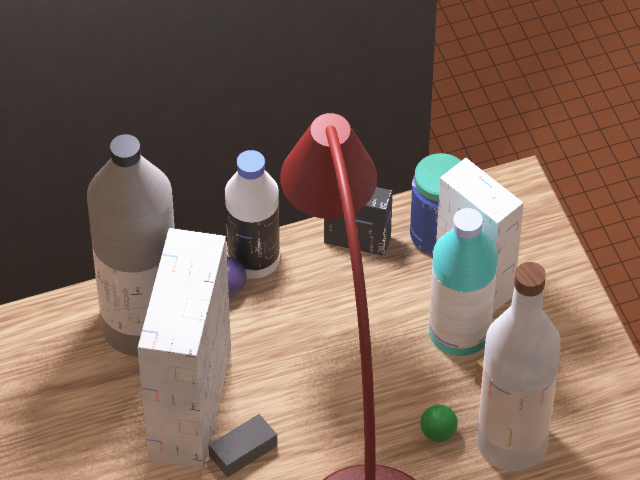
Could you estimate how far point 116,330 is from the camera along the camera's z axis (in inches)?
113.18

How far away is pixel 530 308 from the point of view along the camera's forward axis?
2.618 meters

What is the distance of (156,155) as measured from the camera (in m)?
3.386

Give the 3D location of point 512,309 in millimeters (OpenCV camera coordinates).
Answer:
(191, 69, 2637)

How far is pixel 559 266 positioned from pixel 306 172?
40.8cm

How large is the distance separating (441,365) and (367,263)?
159 millimetres

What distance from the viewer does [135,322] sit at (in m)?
2.851

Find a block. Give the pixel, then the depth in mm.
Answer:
[243,445], 2806 mm

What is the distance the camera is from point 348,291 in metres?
2.956

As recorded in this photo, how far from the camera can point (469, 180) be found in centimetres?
283.5

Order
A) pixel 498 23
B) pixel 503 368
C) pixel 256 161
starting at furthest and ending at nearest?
pixel 498 23 > pixel 256 161 > pixel 503 368

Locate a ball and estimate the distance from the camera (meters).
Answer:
(439, 423), 2.807 meters

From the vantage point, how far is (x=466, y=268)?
2786 millimetres

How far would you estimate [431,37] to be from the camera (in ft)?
11.127

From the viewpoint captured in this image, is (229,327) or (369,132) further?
(369,132)

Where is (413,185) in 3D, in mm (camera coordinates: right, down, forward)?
(103, -60, 2926)

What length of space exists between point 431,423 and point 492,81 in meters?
1.276

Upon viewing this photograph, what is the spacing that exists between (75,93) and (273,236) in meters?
0.437

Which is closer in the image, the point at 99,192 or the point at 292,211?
the point at 99,192
